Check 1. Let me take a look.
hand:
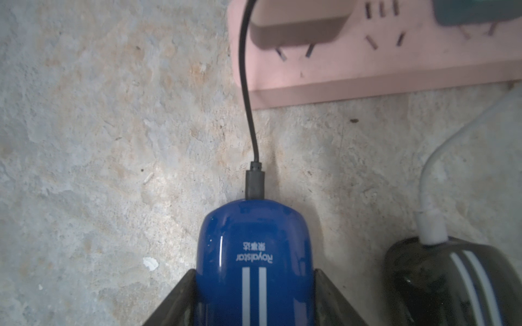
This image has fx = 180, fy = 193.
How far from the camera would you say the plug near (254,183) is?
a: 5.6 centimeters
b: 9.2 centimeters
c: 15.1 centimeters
b: 9.2 centimeters
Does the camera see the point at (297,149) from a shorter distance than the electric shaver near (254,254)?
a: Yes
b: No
b: No
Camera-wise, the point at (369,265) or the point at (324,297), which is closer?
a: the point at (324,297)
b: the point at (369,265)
a: the point at (324,297)
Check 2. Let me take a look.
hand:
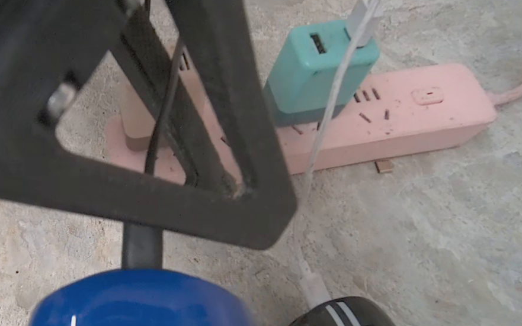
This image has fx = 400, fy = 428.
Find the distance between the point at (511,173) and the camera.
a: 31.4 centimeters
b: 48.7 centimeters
a: 31.4 centimeters
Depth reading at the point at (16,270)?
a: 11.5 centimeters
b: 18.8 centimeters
b: 18.8 centimeters
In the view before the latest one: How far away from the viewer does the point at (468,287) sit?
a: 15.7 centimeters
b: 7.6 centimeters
b: 7.6 centimeters
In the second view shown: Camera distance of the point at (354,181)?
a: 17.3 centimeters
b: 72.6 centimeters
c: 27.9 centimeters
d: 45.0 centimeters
c: 27.9 centimeters
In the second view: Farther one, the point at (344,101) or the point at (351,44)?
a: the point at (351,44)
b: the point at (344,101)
b: the point at (344,101)
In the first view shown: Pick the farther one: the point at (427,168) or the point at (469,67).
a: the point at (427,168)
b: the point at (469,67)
a: the point at (427,168)
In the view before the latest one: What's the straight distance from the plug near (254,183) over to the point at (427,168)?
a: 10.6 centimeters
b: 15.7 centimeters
a: 10.6 centimeters
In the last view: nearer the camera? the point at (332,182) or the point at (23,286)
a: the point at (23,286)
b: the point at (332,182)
a: the point at (23,286)
